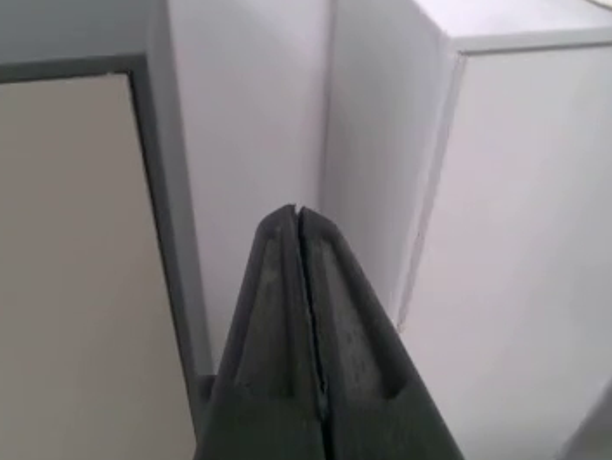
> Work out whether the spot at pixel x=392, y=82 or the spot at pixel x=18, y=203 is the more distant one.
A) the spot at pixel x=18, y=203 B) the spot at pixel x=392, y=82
B
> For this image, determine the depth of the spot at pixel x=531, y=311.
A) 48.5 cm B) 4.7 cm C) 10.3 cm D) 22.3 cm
A
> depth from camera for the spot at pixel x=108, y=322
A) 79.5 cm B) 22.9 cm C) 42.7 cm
C
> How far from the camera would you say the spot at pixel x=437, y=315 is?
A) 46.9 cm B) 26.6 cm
A
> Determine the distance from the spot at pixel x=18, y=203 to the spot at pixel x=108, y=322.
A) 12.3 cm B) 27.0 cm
A
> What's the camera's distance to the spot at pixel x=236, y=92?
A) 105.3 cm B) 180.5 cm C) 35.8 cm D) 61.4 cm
D
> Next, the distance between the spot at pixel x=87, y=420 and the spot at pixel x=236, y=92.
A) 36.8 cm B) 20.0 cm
A
